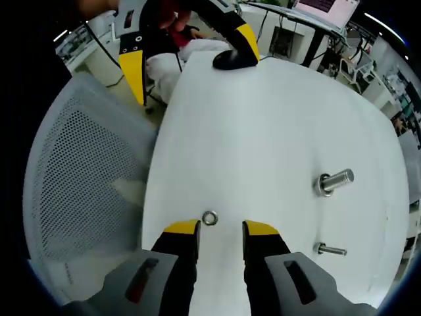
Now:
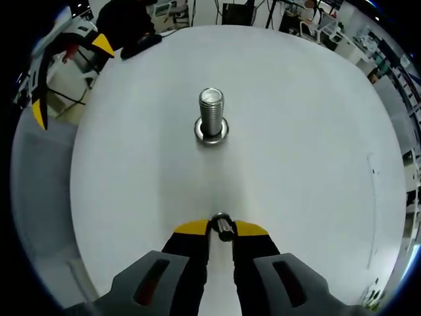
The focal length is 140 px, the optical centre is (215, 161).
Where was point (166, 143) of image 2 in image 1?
[290, 187]
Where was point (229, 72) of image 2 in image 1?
[324, 129]
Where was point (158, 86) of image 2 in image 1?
[276, 125]
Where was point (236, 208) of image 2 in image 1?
[323, 240]
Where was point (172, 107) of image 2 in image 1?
[292, 154]
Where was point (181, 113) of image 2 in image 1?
[300, 162]
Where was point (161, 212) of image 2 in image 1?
hidden
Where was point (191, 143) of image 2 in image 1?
[307, 191]
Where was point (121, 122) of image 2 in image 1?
[241, 150]
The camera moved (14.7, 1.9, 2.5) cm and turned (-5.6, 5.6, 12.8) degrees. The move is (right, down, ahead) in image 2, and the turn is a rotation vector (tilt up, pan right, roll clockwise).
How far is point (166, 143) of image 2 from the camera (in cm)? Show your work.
In image 1: (290, 187)
Lens distortion: too large to triangulate
Depth by eye ≈ 15.5 cm
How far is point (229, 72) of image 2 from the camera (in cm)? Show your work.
In image 1: (324, 129)
Lens distortion: too large to triangulate
Depth by eye ≈ 19.0 cm
